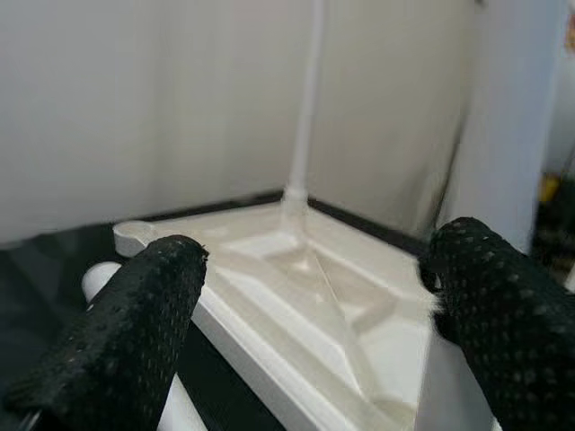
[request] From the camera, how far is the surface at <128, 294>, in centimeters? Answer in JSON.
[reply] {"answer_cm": 6.7}
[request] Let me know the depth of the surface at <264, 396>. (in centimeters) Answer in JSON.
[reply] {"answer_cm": 32.6}
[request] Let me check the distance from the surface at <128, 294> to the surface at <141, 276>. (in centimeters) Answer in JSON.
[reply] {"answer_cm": 0.6}
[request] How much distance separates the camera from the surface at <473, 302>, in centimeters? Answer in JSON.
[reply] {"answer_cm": 7.7}
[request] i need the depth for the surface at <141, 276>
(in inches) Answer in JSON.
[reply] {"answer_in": 2.8}
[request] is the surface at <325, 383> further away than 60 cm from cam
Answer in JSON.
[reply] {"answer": false}
